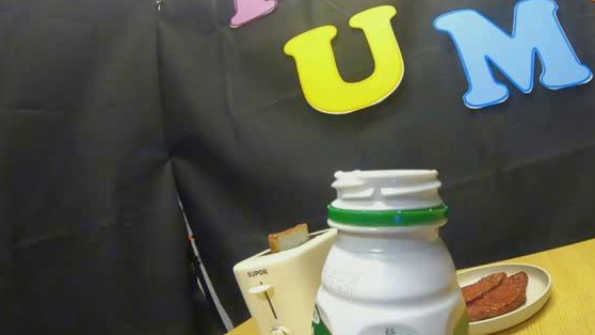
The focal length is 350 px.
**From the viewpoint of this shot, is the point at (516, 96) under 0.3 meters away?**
No

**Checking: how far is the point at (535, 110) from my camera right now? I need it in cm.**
56.5

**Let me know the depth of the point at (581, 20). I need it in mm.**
506

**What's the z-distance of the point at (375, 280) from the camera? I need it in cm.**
9.1

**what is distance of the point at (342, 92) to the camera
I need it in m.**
0.766

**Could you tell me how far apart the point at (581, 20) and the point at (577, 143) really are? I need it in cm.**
32.9

